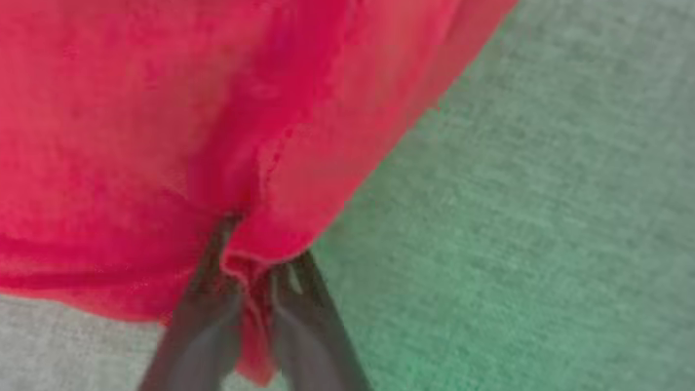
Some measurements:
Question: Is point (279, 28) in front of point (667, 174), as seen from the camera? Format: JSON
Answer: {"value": true}

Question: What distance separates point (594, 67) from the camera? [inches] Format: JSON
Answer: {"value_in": 3.4}

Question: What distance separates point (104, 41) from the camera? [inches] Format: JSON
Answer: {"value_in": 2.8}

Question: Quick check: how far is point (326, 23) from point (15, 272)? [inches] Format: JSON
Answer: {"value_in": 2.9}

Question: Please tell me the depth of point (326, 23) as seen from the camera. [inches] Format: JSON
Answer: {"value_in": 2.7}

